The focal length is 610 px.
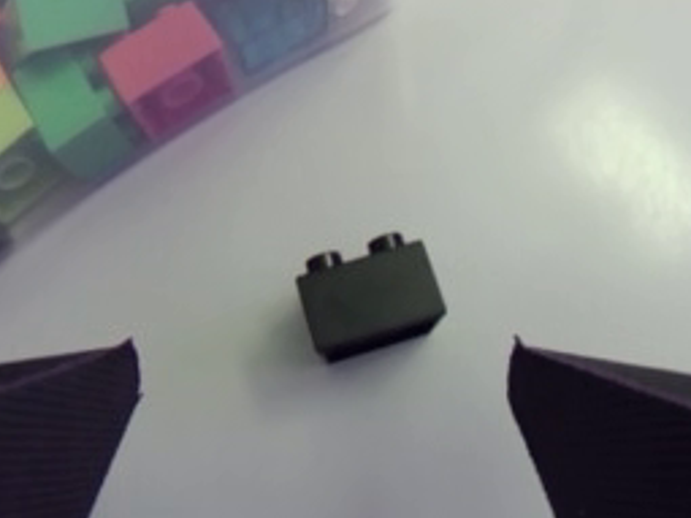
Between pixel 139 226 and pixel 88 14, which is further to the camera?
pixel 139 226

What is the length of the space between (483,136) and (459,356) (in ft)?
0.222

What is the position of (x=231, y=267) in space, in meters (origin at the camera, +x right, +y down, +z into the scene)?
(-0.033, 0.003, 0.177)

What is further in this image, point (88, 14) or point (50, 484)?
point (88, 14)

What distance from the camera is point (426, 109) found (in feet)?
0.615

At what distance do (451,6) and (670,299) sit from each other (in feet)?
0.398

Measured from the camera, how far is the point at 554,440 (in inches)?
3.67

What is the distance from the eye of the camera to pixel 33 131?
0.441ft

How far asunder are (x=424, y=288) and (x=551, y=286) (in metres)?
0.052

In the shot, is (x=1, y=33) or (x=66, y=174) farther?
(x=66, y=174)

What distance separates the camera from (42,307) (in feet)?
0.574

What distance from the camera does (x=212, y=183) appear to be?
18.3cm

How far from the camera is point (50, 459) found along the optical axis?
0.075 meters

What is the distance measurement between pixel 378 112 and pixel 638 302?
10.0 centimetres

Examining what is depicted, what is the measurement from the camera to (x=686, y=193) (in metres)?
0.178

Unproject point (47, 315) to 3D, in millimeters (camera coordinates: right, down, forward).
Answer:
(-92, 19, 174)

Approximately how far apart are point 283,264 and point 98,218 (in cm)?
6.1

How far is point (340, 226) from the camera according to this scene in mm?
179

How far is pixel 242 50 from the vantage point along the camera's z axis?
16.4 centimetres

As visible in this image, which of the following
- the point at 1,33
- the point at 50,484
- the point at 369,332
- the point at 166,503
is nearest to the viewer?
the point at 50,484

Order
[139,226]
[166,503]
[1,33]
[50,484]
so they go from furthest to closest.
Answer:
[139,226] → [166,503] → [1,33] → [50,484]

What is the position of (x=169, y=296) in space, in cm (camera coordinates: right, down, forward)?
(-5.1, 1.2, 17.5)

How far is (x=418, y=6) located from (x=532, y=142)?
62mm
